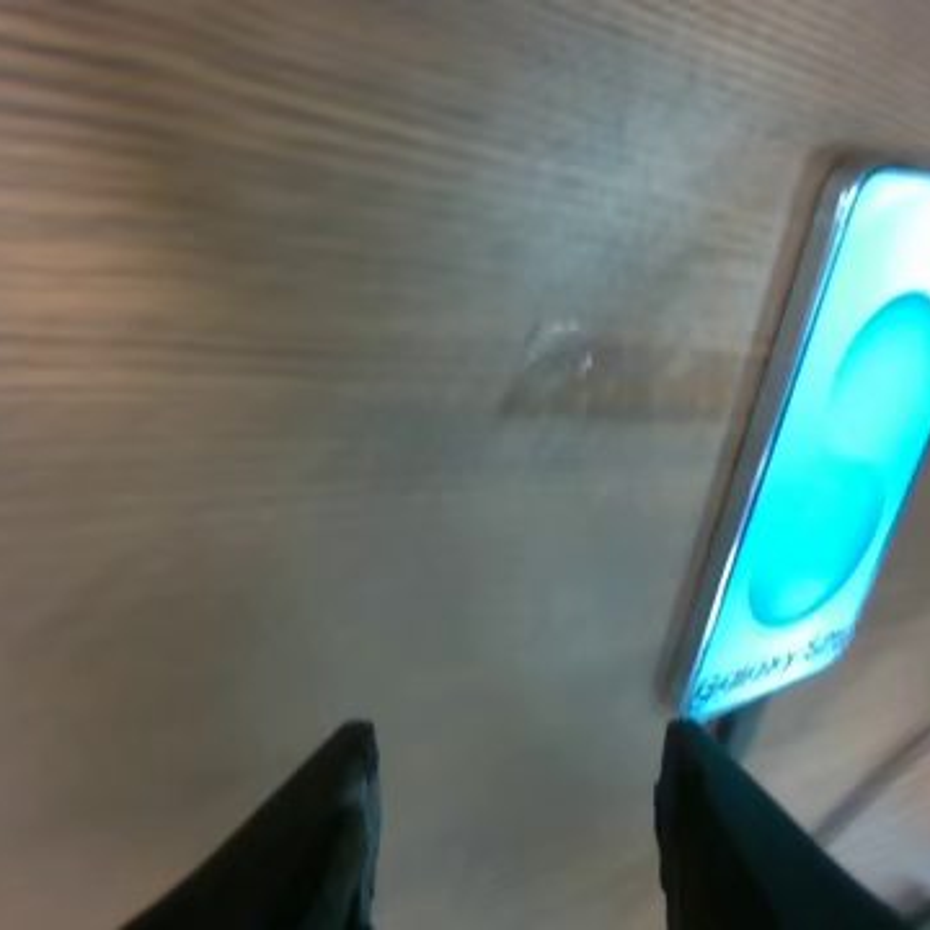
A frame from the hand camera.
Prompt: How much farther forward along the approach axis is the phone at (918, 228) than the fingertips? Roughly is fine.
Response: 0.11 metres.

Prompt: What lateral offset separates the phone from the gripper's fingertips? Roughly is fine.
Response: About 0.09 metres right, I think.

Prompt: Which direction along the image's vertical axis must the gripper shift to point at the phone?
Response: It has to go up to point at the phone.

